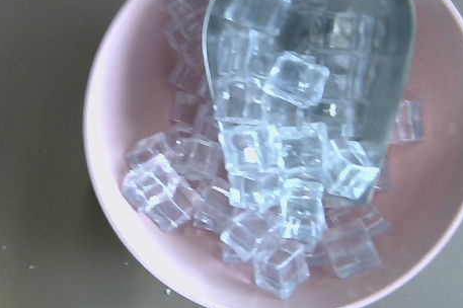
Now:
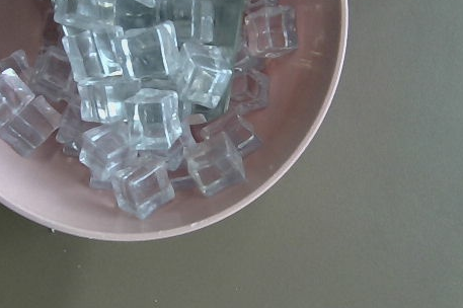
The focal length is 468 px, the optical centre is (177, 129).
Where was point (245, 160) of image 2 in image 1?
[375, 243]
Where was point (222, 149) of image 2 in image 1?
[358, 236]
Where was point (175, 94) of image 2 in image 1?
[321, 187]
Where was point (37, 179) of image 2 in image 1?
[181, 255]
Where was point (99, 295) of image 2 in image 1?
out of view
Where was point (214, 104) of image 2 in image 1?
[355, 196]
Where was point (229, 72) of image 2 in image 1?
[376, 169]
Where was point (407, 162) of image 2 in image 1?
out of view
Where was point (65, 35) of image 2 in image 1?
[220, 130]
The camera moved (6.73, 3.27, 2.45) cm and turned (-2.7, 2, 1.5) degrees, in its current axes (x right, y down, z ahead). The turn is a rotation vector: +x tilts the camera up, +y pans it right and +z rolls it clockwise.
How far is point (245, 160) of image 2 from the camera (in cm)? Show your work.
Match in image 1: (375, 243)
Lens distortion: small
Corrected for the turn = (375, 243) rotated by (2.7, -2, -1.5) degrees = (357, 214)
Parallax in x = 357 - 245 = 112 px
Pixels from centre = 357 - 177 = 180 px
Depth = (focal length * move right - pixels from centre * move ahead) / parallax = (468 * 6.73 - 180 * 2.45) / 112 = (3149.64 - 441) / 112 = 2708.64 / 112 = 24.2 cm
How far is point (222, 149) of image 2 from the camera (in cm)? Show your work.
Match in image 1: (358, 236)
Lens distortion: small
Corrected for the turn = (358, 236) rotated by (2.7, -2, -1.5) degrees = (340, 207)
Parallax in x = 340 - 222 = 118 px
Pixels from centre = 340 - 177 = 163 px
Depth = (focal length * move right - pixels from centre * move ahead) / parallax = (468 * 6.73 - 163 * 2.45) / 118 = (3149.64 - 399.35) / 118 = 2750.29 / 118 = 23.3 cm
